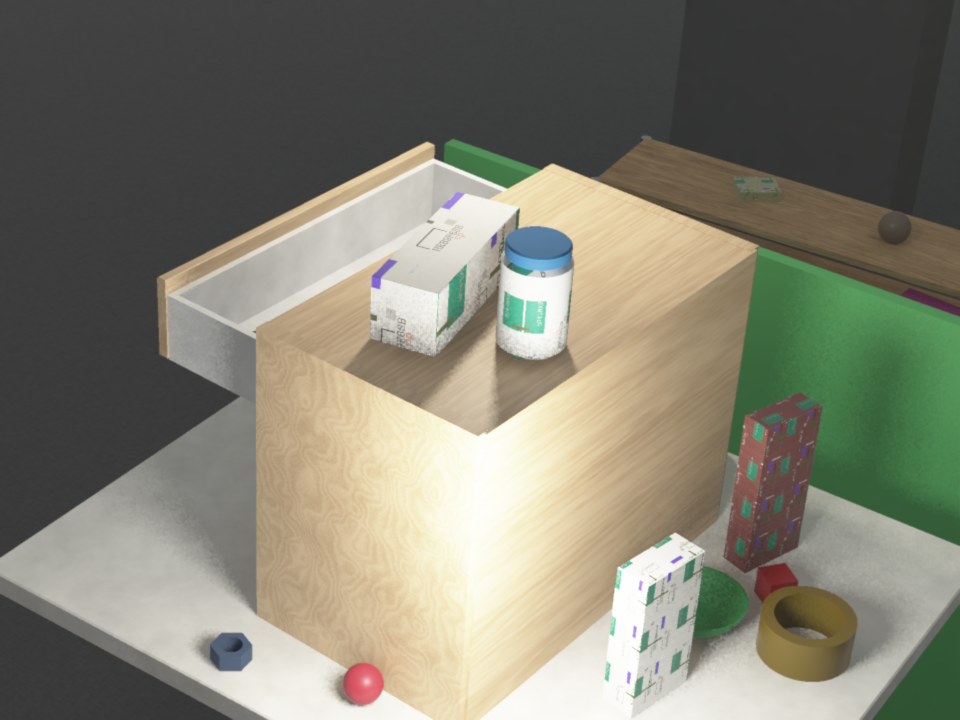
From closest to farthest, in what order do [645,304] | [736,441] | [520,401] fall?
[520,401] → [645,304] → [736,441]

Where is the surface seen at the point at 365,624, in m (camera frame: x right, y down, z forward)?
(-0.117, 0.271, 2.047)

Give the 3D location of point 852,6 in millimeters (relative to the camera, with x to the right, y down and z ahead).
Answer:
(778, -738, 4167)

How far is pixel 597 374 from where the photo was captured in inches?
77.36

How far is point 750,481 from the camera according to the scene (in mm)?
2216

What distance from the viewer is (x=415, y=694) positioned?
2041 mm

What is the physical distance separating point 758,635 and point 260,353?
0.63m

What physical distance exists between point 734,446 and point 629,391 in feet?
2.27

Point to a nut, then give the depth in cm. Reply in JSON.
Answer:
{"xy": [231, 652], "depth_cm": 207.9}

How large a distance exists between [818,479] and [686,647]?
62.3cm

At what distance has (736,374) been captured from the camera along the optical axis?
7.349 ft

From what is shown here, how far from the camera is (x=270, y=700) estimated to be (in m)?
2.05

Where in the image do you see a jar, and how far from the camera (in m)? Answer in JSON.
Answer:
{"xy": [535, 292], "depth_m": 1.897}

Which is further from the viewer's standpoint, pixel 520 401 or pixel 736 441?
pixel 736 441

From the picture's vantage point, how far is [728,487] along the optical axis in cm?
241.4

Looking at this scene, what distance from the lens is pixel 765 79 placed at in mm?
4360

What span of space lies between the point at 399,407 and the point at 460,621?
0.752 ft

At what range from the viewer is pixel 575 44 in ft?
18.90

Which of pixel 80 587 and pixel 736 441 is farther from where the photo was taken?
pixel 736 441
